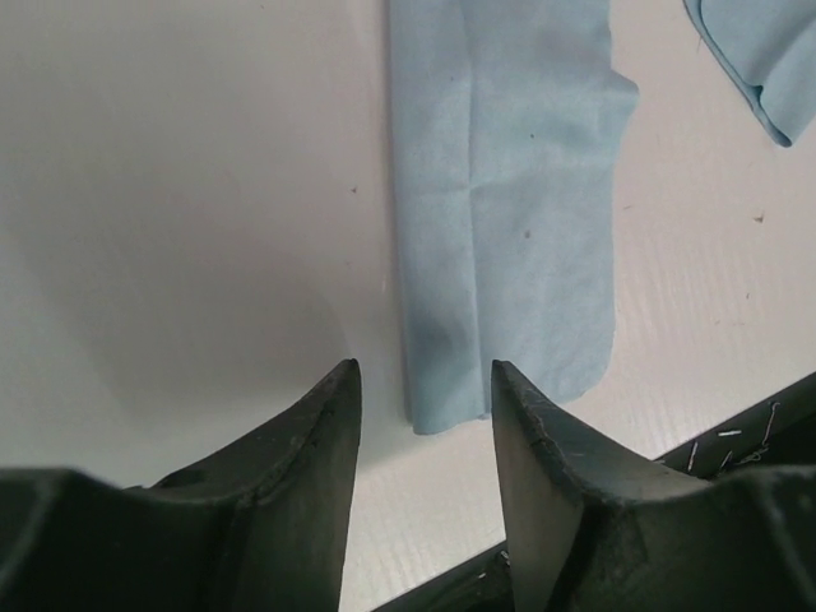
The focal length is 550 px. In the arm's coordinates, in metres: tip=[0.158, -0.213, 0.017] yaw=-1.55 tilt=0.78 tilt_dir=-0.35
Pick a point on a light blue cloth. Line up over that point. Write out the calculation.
Light blue cloth: at (513, 102)
Spot straight below the gripper: (414, 366)
Offset right in the picture ≈ 0.030 m
Offset up in the picture ≈ 0.073 m
Picture right, in the arm's axes = (cos(yaw), sin(yaw)) = (cos(-1.55), sin(-1.55)) = (0.021, -1.000)
Picture up, in the arm's axes = (-sin(yaw), cos(yaw)) = (1.000, 0.021)
Move = offset right × picture right + offset up × picture up = 0.030 × (0.021, -1.000) + 0.073 × (1.000, 0.021) = (0.074, -0.028) m
Target = tip + move = (0.158, -0.213) + (0.074, -0.028) = (0.232, -0.241) m
Distance to move = √(0.074² + (-0.028)²) = 0.079 m
Already lined up (within 0.02 m)? 0.079 ≥ 0.02, so no
